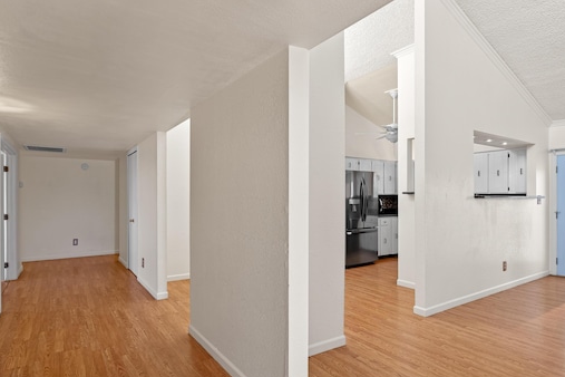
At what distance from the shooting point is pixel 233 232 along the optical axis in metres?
2.43

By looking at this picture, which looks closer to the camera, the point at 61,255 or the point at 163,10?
the point at 163,10

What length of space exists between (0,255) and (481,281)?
5896 millimetres

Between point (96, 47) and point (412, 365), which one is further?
point (412, 365)

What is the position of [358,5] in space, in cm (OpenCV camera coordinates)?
(32, -79, 149)

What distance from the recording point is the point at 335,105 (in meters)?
2.94

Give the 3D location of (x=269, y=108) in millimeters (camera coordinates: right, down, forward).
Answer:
(-86, -485, 2060)

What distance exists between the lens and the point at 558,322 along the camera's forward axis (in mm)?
3569

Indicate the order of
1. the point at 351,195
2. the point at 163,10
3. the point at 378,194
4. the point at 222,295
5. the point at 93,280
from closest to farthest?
the point at 163,10 < the point at 222,295 < the point at 93,280 < the point at 351,195 < the point at 378,194

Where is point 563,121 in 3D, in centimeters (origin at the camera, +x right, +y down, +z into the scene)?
(462, -110, 577)

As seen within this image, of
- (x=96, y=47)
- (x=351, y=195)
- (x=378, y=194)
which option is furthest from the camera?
(x=378, y=194)

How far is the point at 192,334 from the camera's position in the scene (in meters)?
3.09

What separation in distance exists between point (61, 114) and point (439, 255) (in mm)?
4366

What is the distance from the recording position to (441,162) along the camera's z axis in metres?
3.95

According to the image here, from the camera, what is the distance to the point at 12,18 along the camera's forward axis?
156 centimetres

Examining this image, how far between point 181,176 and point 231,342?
11.2ft

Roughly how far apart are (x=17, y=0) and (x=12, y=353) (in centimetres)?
278

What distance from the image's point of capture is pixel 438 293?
3840 mm

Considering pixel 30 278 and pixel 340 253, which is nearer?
pixel 340 253

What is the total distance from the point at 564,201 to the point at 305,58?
5966 mm

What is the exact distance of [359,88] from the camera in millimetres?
7584

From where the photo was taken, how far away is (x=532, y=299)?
173 inches

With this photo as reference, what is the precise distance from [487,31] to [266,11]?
13.7 ft
